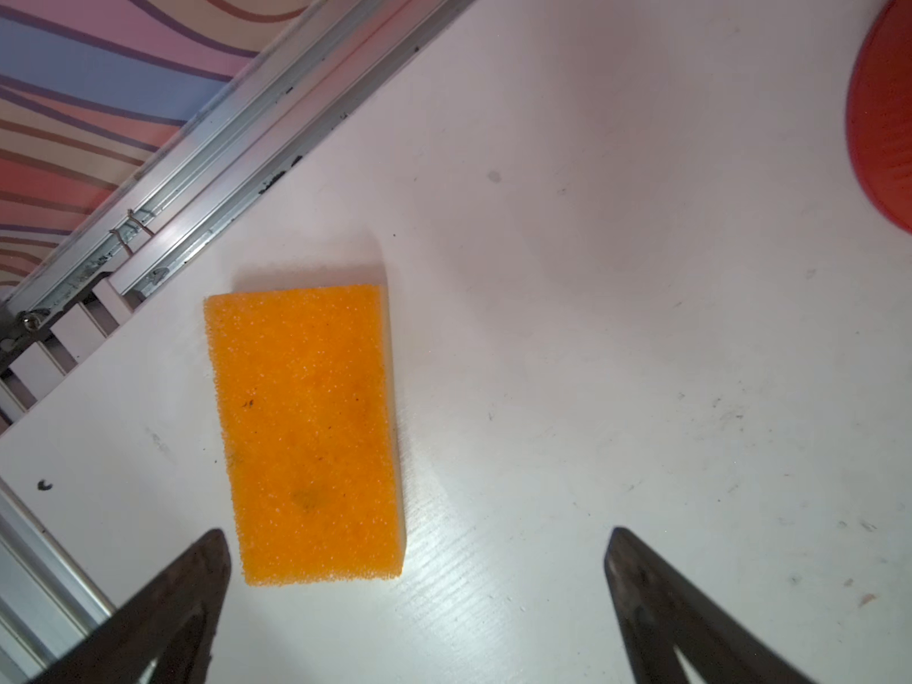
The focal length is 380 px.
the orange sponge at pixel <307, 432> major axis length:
115 millimeters
